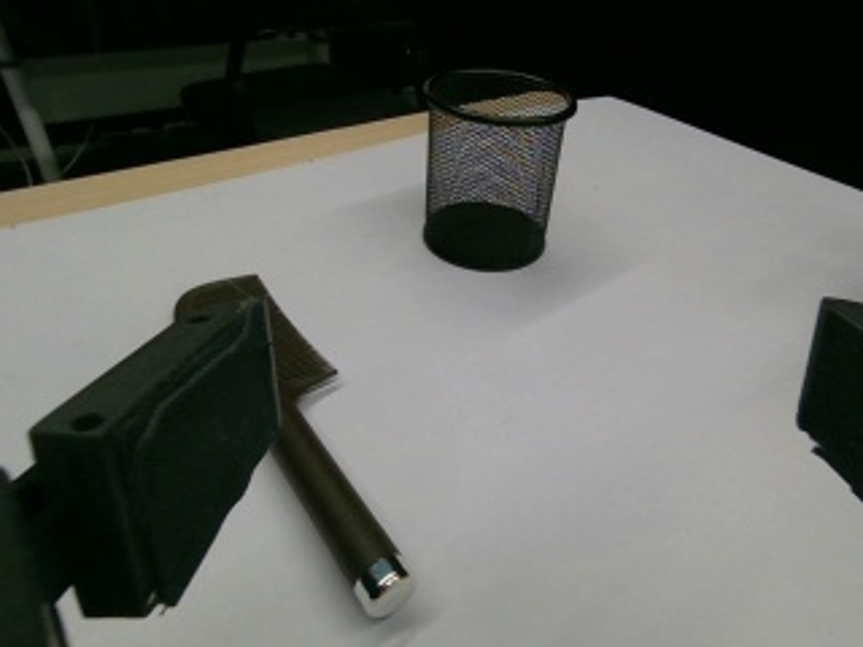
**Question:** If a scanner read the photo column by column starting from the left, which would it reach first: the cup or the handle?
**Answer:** the handle

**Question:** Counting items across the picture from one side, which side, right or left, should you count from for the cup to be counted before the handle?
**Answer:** right

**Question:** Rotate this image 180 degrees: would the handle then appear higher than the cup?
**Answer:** yes

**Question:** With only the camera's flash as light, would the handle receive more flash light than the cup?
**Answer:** yes

